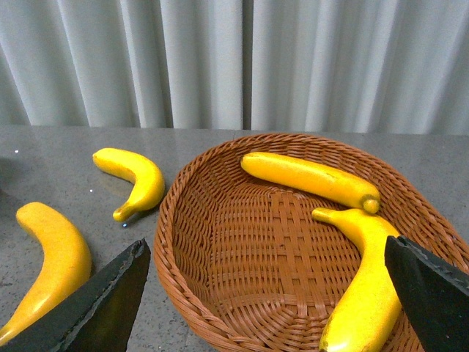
Which side border of the image, left or right, has more space between it and the long banana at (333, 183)?

Left.

Which side border of the image, right or left, has less space between it and the long banana?

Right.

